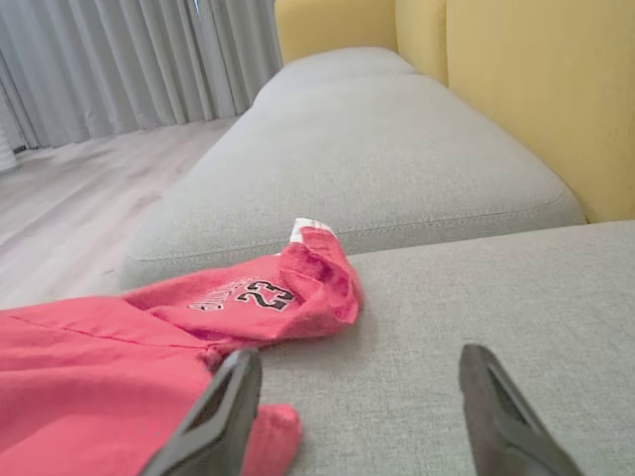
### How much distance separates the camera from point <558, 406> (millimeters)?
~201 mm

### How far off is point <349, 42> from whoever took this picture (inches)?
~104.9 in

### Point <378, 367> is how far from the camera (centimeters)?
~24.7 cm

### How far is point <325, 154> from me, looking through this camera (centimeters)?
~71.9 cm

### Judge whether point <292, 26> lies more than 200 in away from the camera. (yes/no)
no

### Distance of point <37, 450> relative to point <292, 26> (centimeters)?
~276.8 cm

